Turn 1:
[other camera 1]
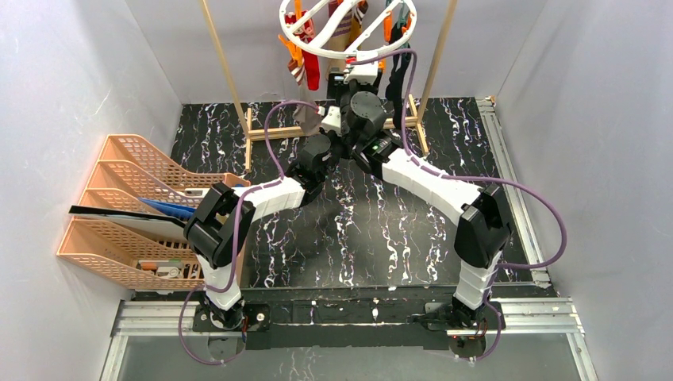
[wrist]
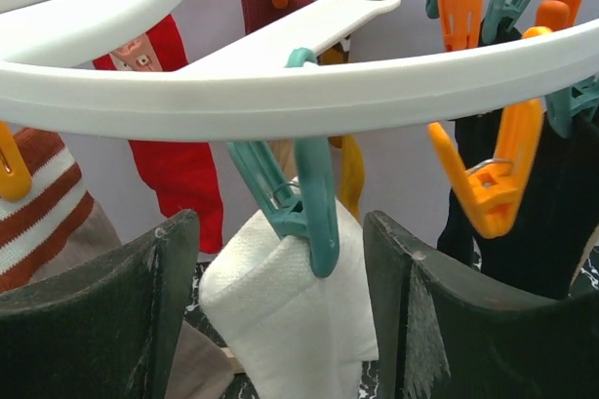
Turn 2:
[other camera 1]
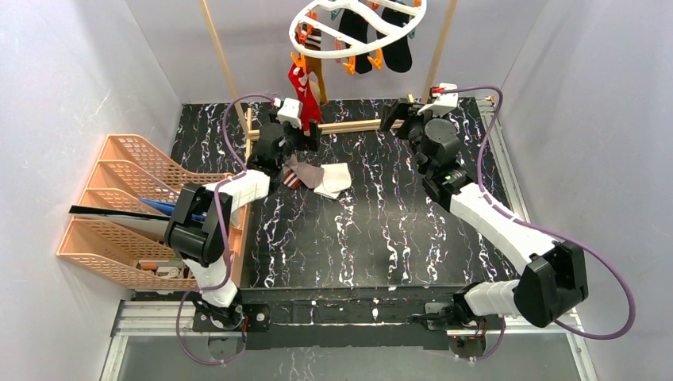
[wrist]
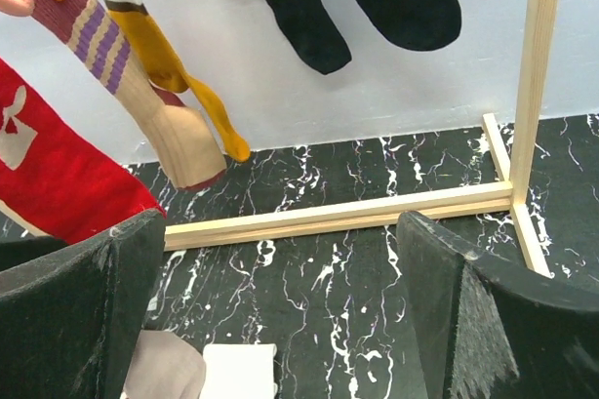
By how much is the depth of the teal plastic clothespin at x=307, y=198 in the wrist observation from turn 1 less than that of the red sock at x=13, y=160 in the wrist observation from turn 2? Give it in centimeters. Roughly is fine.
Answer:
17 cm
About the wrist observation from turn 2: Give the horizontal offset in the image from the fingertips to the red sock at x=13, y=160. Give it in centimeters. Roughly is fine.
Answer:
left: 20 cm
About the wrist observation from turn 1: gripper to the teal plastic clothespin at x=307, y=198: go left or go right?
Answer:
right
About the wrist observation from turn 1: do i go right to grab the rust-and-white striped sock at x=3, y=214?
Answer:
no
